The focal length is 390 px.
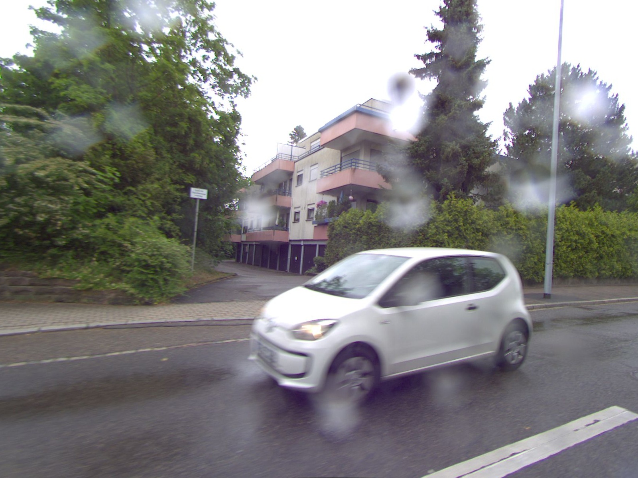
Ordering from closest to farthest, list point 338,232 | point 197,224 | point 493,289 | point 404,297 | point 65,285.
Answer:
point 404,297 < point 493,289 < point 65,285 < point 197,224 < point 338,232

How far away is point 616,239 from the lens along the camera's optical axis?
17.5 metres

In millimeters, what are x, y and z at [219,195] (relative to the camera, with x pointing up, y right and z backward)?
(1519, -3603, -14541)

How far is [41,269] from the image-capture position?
857 cm

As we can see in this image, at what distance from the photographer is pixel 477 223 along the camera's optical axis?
42.7 feet

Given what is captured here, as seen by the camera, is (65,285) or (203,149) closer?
(65,285)

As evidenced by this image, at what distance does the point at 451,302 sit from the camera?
4.28m

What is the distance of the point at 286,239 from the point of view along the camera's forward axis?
32392 millimetres

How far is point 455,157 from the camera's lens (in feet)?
44.6

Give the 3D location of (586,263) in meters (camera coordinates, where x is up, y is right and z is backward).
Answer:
(-1.01, 11.60, -16.44)

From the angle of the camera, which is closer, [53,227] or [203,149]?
[53,227]

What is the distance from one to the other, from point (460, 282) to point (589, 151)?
2207 cm

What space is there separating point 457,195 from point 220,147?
856cm

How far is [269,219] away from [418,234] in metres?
24.7

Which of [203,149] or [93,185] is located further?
[203,149]

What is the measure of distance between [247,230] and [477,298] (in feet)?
115

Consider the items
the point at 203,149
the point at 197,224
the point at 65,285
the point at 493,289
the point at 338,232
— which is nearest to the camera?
the point at 493,289

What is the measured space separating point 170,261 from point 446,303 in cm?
670

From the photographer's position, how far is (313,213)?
76.5 feet

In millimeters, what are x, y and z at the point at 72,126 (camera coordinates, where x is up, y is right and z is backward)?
(2495, -5663, -9356)

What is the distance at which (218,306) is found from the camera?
26.6 ft

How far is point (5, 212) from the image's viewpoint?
27.0 feet

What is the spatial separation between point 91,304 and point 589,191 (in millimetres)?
23035
